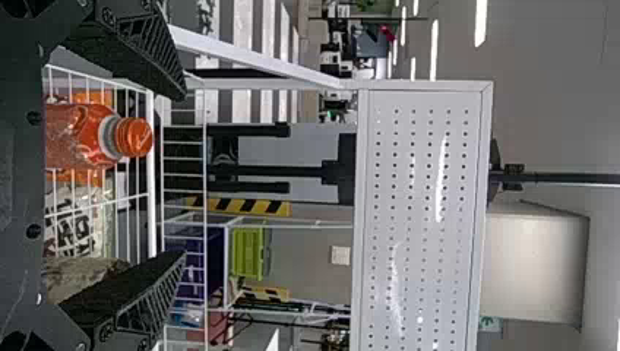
the orange bottle at (88, 136) to pixel (578, 249) dist:
2.54 meters
the orange bottle at (88, 136) z-depth:
0.28 meters
pixel (297, 21)/pixel (578, 208) farther from lens:
pixel (297, 21)
farther from camera (pixel (247, 294) vs pixel (443, 69)):
pixel (443, 69)
distant one of pixel (578, 249), pixel (421, 253):
pixel (578, 249)
viewer distance to pixel (391, 87):
0.45 meters
straight-line distance pixel (297, 21) to pixel (578, 208):
5.56 meters
